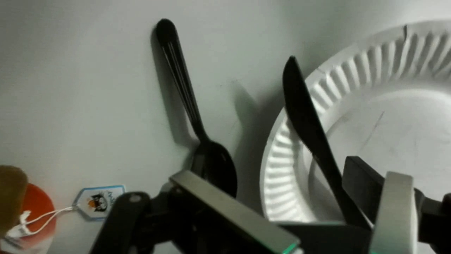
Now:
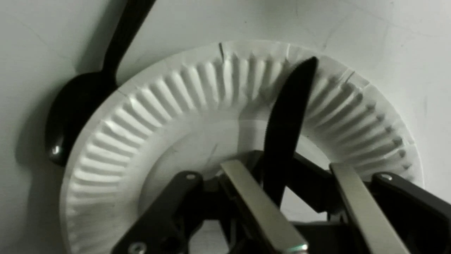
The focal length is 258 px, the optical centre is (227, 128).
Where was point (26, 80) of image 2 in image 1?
[165, 158]
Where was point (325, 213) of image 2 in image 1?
on the gripper
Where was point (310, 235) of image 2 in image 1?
on the gripper
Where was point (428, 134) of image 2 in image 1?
out of view
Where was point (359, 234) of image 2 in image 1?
on the gripper
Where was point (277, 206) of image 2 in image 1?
on the gripper
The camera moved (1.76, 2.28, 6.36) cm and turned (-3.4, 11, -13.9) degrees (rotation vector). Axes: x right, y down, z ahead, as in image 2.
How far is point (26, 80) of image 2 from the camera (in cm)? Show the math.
Match in image 1: (165, 158)
Lens distortion: small
Corrected for the turn = (165, 158) rotated by (3.4, -11, 13.9) degrees = (106, 121)
Parallax in x = 106 − 26 = 80 px
Pixels from centre = 106 − 227 = -121 px
Depth = (focal length × move right − pixels from centre × move ahead) / parallax = (258 × 1.76 − (-121) × 6.36) / 80 = (454.08 − (-769.56)) / 80 = 1223.64 / 80 = 15.3 cm
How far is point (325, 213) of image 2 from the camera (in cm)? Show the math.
Match in image 1: it moves with the camera, so can't triangulate
Estimated depth ≈ 10.3 cm
